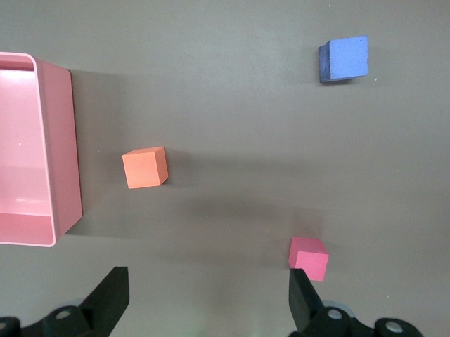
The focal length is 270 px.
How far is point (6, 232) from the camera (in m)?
0.507
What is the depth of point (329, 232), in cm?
56.1
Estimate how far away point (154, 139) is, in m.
0.529
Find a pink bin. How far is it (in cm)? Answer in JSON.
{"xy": [39, 178], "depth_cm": 55.6}
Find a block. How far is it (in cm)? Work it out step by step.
Position in the image: (344, 56)
Endpoints: (319, 62), (368, 55)
Size in pixels = sqrt((368 - 319)^2 + (62 - 55)^2) = 49 px
True size: about 7.7 cm
Distance = focal length * true size / size in pixels = 270 * 7.7 / 49 = 42.4 cm
